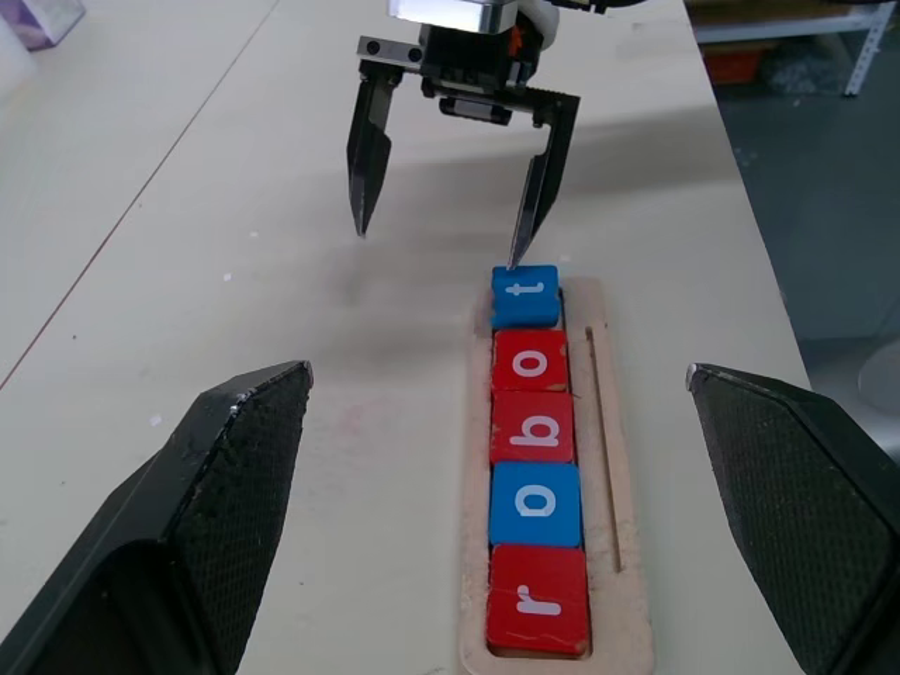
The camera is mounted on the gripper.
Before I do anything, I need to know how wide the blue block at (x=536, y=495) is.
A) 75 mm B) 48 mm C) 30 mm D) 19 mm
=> C)
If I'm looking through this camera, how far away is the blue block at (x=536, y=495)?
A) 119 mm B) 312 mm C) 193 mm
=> C)
